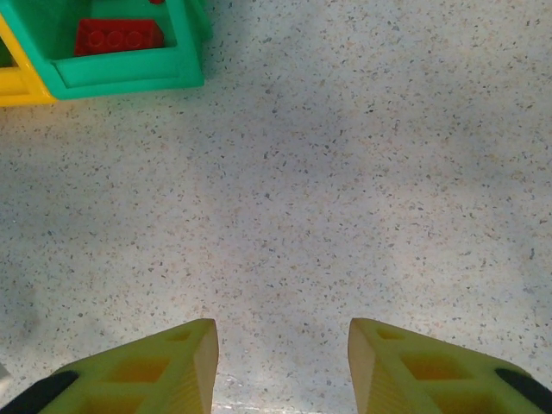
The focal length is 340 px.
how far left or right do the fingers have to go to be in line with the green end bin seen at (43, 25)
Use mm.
170 millimeters to the left
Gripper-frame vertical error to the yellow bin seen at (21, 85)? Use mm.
45 millimeters up
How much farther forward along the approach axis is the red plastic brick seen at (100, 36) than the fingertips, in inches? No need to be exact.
approx. 9 inches
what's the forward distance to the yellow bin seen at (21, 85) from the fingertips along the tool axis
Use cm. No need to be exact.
approx. 20 centimeters
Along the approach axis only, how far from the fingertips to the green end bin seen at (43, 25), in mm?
approx. 205 millimeters
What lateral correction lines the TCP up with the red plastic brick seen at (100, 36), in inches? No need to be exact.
6 inches to the left
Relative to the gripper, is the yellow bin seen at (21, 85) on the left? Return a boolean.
true
